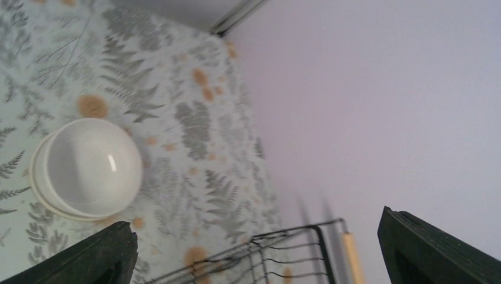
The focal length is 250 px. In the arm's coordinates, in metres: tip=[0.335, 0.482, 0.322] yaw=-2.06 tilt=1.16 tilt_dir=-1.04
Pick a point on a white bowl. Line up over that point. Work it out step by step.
White bowl: pixel (85, 165)
Spot straight below the gripper: (47, 255)
Offset right in the picture ≈ 0.007 m
Offset up in the picture ≈ 0.108 m
Picture right, in the arm's axes = (cos(yaw), sin(yaw)) = (cos(-2.06), sin(-2.06)) = (-0.470, -0.883)
Picture up, in the arm's axes = (-sin(yaw), cos(yaw)) = (0.883, -0.470)
Move = offset right · picture right + offset up · picture up = 0.007 · (-0.470, -0.883) + 0.108 · (0.883, -0.470) = (0.092, -0.057) m
New position = tip + move = (0.335, 0.482) + (0.092, -0.057) = (0.427, 0.425) m
Length of the move = √(0.092² + (-0.057)²) = 0.108 m
Lined up before the move (within 0.02 m)? 0.108 ≥ 0.02, so no
